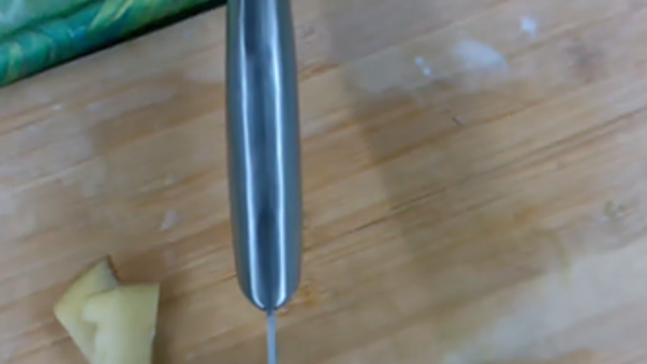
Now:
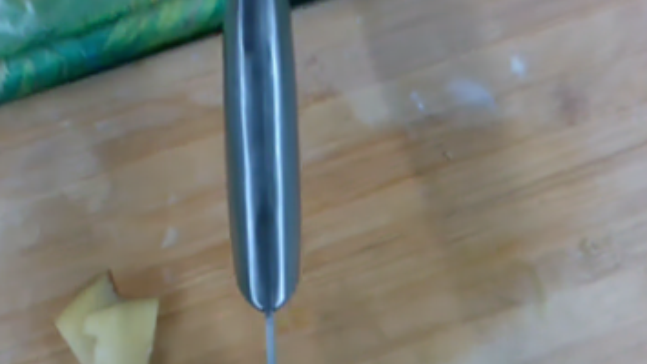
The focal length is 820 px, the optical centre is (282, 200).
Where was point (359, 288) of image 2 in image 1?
[370, 264]
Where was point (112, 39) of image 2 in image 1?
[99, 16]
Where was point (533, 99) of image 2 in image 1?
[545, 57]
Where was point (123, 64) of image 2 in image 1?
[114, 43]
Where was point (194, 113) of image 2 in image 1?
[190, 91]
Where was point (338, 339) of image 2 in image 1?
[350, 318]
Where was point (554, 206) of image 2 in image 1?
[574, 168]
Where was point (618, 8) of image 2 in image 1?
out of view
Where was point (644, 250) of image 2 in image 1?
out of view
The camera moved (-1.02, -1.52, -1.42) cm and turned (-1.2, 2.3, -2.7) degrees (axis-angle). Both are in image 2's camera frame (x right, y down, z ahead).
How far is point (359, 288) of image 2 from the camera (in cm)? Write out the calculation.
In image 1: (370, 264)
Lens distortion: small
With the camera's turn undone = (370, 264) rotated by (1.2, -2.3, 2.7) degrees = (334, 250)
Shift in y = 250 − 288 = -38 px
Pixels from centre = 250 − 200 = 50 px
Depth = (focal length × move down − pixels from centre × move ahead) / shift = (820 × (-1.52) − 50 × (-1.42)) / (-38) = (-1246.4 − (-71)) / (-38) = -1175.4 / (-38) = 30.9 cm
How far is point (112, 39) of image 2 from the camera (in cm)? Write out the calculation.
In image 1: (99, 16)
Lens distortion: small
With the camera's turn undone = (99, 16) rotated by (1.2, -2.3, 2.7) degrees = (73, -13)
Shift in y = -13 − 39 = -52 px
Pixels from centre = -13 − 200 = -213 px
Depth = (focal length × move down − pixels from centre × move ahead) / shift = (820 × (-1.52) − (-213) × (-1.42)) / (-52) = (-1246.4 − 302.46) / (-52) = -1548.86 / (-52) = 29.8 cm
